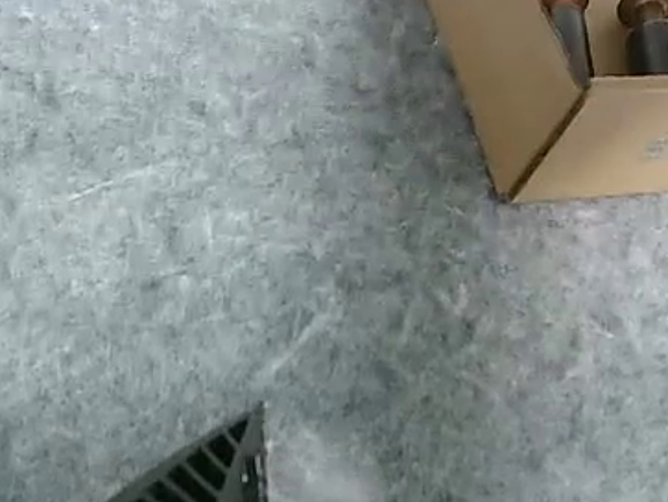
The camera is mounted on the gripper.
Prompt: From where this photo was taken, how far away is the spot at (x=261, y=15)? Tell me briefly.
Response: I'd estimate 10.8 inches.

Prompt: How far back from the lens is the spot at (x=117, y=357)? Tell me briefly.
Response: About 8.0 inches from the camera.

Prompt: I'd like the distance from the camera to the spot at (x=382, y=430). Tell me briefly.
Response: Maybe 8.3 inches.

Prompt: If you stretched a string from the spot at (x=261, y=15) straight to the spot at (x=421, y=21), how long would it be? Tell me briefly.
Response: My estimate is 2.2 inches.

